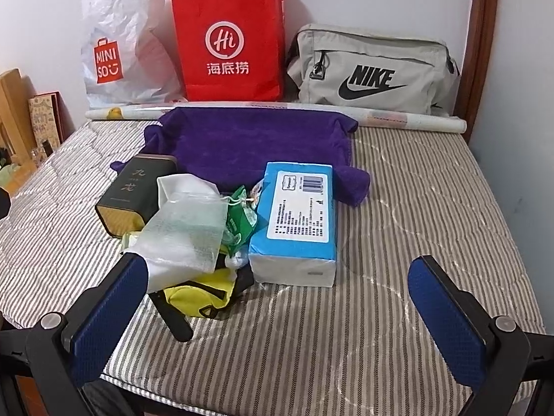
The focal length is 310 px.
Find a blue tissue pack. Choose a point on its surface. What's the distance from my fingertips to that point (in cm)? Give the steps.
Where the fingertips would meet: at (281, 252), depth ≈ 12.9 cm
Blue tissue pack: at (292, 246), depth ≈ 30.2 cm
Ahead = object depth - fingertip depth = 30.2 - 12.9 = 17.3 cm
Right of the fingertips ≈ 1.3 cm
Down from the fingertips ≈ 4.2 cm
Distance = sqrt(ahead^2 + right^2 + down^2) = sqrt(17.3^2 + 1.3^2 + 4.2^2) = 17.8 cm
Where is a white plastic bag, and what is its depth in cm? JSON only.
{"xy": [126, 68], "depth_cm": 59.6}
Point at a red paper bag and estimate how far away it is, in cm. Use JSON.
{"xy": [228, 29], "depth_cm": 59.6}
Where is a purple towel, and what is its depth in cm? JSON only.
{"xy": [226, 146], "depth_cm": 55.6}
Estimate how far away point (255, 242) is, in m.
0.307
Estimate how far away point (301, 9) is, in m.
0.665
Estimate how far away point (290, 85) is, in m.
0.705
